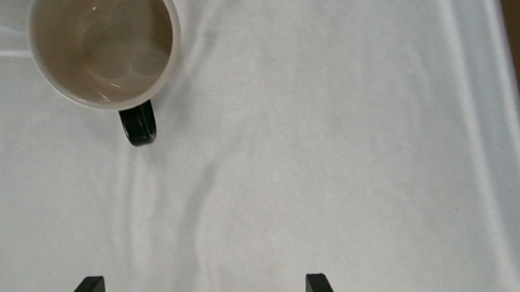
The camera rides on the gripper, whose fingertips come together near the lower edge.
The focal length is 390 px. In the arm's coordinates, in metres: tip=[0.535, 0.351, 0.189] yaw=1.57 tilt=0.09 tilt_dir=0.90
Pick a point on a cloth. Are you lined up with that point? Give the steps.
Cloth: pixel (342, 138)
Going straight down, the gripper lands at: (202, 172)
Error right in the image ≈ 0.129 m
Error up in the image ≈ 0.027 m
Image right, in the arm's axes = (cos(yaw), sin(yaw)) = (cos(1.57), sin(1.57)) = (0.001, 1.000)
Image up, in the arm's axes = (-sin(yaw), cos(yaw)) = (-1.000, 0.001)
Move = error right · image right + error up · image up = 0.129 · (0.001, 1.000) + 0.027 · (-1.000, 0.001) = (-0.027, 0.129) m
Goal = tip + move = (0.535, 0.351) + (-0.027, 0.129) = (0.508, 0.480) m
Distance to move = √((-0.027)² + 0.129²) = 0.132 m
Lined up (within 0.02 m)? 0.132 ≥ 0.02, so no
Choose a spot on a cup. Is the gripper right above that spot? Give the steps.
Cup: pixel (103, 26)
Going straight down, the gripper lands at: (202, 172)
Error right in the image ≈ -0.077 m
Error up in the image ≈ 0.127 m
Image right, in the arm's axes = (cos(yaw), sin(yaw)) = (cos(1.57), sin(1.57)) = (0.001, 1.000)
Image up, in the arm's axes = (-sin(yaw), cos(yaw)) = (-1.000, 0.001)
Move = error right · image right + error up · image up = -0.077 · (0.001, 1.000) + 0.127 · (-1.000, 0.001) = (-0.127, -0.077) m
Goal = tip + move = (0.535, 0.351) + (-0.127, -0.077) = (0.408, 0.274) m
Distance to move = √((-0.127)² + (-0.077)²) = 0.149 m
Lined up (within 0.02 m)? 0.149 ≥ 0.02, so no
